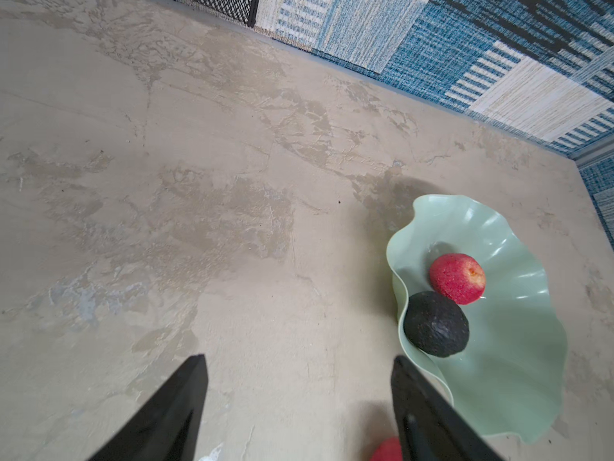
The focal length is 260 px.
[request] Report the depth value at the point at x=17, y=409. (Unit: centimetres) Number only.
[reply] 17.1
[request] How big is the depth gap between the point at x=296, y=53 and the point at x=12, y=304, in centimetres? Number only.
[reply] 20.5
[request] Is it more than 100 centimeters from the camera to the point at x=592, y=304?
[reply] no
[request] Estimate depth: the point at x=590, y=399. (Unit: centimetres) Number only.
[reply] 38.1
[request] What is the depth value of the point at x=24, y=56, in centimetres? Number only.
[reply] 24.2
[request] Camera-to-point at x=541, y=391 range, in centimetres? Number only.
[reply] 27.7
